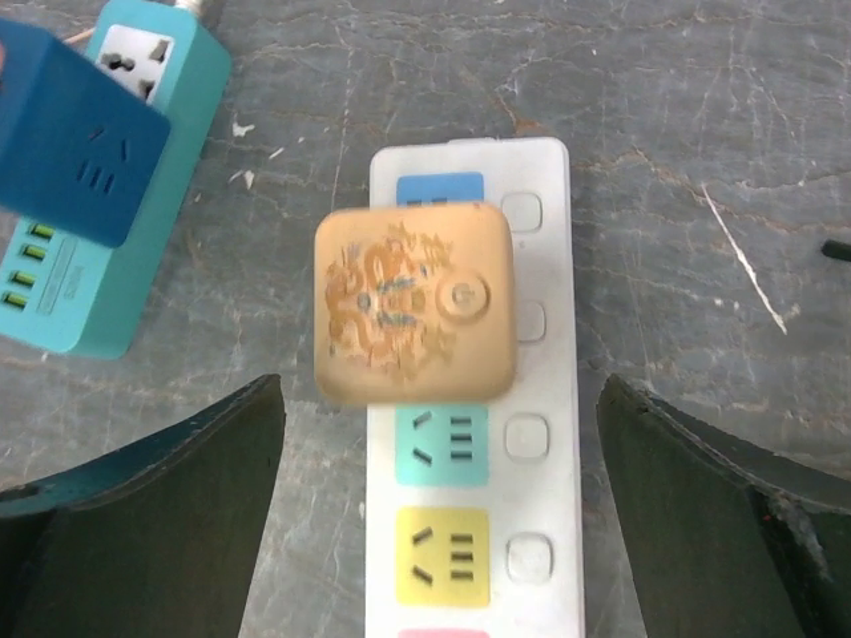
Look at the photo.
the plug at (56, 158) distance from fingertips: 6.1in
